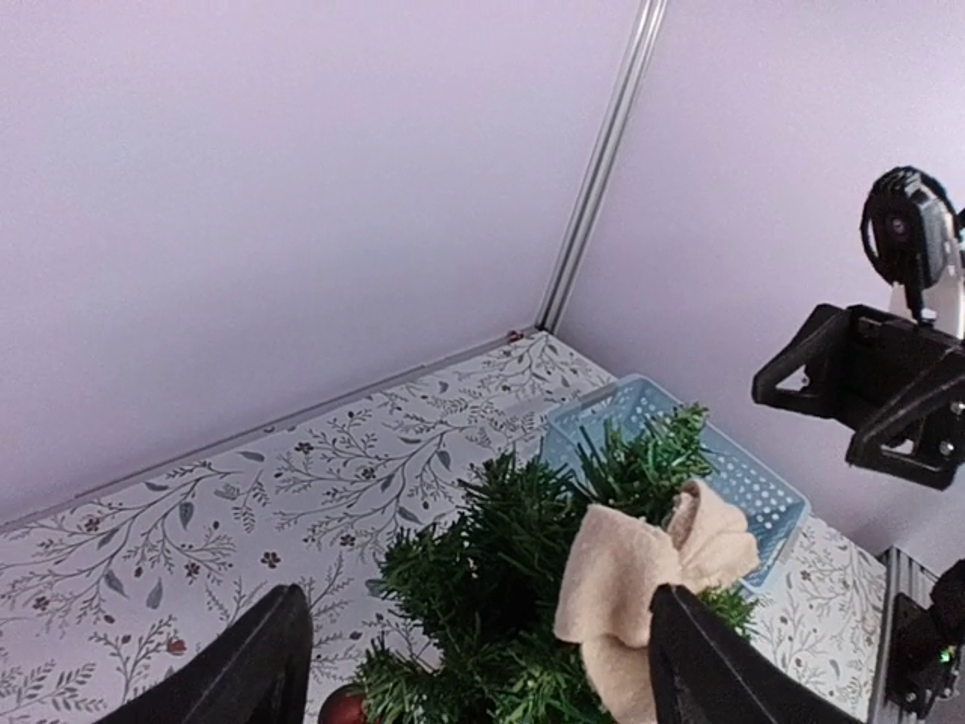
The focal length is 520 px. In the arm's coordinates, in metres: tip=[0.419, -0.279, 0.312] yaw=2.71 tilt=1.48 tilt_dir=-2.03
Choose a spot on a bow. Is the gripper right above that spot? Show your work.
Bow: at (641, 581)
Spot straight below the gripper: below the image
Error right in the image ~ 0.051 m
Error up in the image ~ 0.026 m
Image right, in the arm's axes = (cos(yaw), sin(yaw)) = (cos(2.71), sin(2.71)) = (-0.908, 0.418)
Image up, in the arm's axes = (-sin(yaw), cos(yaw)) = (-0.418, -0.908)
Move = error right * image right + error up * image up = 0.051 * (-0.908, 0.418) + 0.026 * (-0.418, -0.908) = (-0.057, -0.002) m
Target = tip + move = (0.419, -0.279) + (-0.057, -0.002) = (0.362, -0.281) m
Length of the move = sqrt((-0.057)**2 + (-0.002)**2) = 0.057 m
Lined up (within 0.02 m)? 0.057 >= 0.02, so no
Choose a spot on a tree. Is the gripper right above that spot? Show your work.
Tree: at (505, 573)
Spot straight below the gripper: below the image
Error right in the image ~ 0.035 m
Error up in the image ~ 0.077 m
Image right, in the arm's axes = (cos(yaw), sin(yaw)) = (cos(2.71), sin(2.71)) = (-0.908, 0.418)
Image up, in the arm's axes = (-sin(yaw), cos(yaw)) = (-0.418, -0.908)
Move = error right * image right + error up * image up = 0.035 * (-0.908, 0.418) + 0.077 * (-0.418, -0.908) = (-0.064, -0.055) m
Target = tip + move = (0.419, -0.279) + (-0.064, -0.055) = (0.355, -0.334) m
Length of the move = sqrt((-0.064)**2 + (-0.055)**2) = 0.084 m
Lined up (within 0.02 m)? 0.084 >= 0.02, so no
